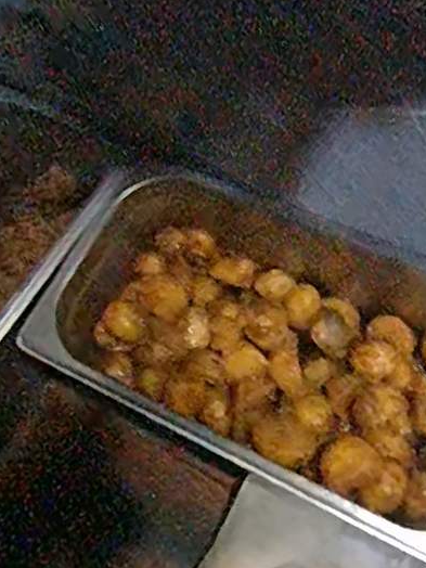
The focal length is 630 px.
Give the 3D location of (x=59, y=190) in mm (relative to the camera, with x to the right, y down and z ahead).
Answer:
(-135, -83, 563)

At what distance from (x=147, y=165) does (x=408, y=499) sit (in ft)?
0.961

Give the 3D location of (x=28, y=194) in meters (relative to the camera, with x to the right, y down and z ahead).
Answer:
(-0.158, -0.077, 0.552)

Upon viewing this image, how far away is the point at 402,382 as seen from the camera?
455 mm

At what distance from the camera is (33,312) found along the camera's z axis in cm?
44.2

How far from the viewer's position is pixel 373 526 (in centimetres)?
36.5

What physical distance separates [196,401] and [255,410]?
1.67 inches

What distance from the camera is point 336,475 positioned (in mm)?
396

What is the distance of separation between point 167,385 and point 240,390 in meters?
0.052

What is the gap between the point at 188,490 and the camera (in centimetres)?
47.2

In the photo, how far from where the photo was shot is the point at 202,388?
46.0cm

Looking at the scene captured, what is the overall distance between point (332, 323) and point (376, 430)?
0.089 m

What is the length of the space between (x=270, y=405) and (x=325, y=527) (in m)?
0.090

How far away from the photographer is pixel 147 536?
472mm

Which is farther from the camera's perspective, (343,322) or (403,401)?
(343,322)

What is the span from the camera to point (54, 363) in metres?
0.445

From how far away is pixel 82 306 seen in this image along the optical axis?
46.2 centimetres

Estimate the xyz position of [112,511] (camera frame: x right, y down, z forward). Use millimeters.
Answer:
(-74, 169, 481)

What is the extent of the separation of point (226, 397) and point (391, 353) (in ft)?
0.410
